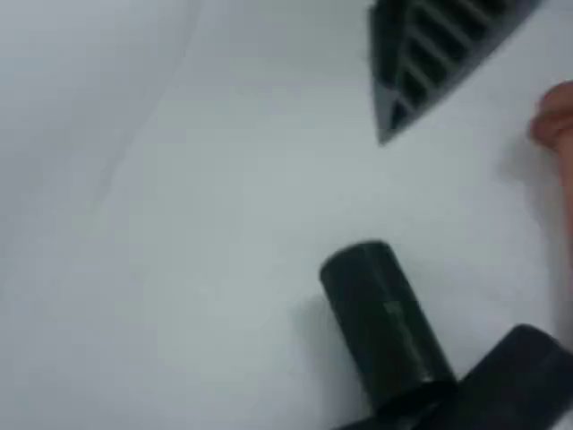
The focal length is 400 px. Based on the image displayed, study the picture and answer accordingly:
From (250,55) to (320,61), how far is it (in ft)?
0.101

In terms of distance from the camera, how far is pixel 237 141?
0.190 m

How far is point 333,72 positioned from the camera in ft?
0.577

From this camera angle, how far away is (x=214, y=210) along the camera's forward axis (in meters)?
0.205

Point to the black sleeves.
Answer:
[380,323]

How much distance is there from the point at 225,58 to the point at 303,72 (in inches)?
1.36

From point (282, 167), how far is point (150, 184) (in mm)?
66

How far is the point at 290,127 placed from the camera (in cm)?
18.7

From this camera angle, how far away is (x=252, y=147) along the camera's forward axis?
19.1cm

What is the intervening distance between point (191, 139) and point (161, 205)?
0.128 ft

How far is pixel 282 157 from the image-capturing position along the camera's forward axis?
0.632 feet

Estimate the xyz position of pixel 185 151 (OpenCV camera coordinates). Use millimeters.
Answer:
(-53, -30, 193)

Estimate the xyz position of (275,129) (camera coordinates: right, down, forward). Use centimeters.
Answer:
(-1.0, -4.0, 18.8)

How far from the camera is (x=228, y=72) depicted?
178 mm

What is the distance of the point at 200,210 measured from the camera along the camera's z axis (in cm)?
20.6
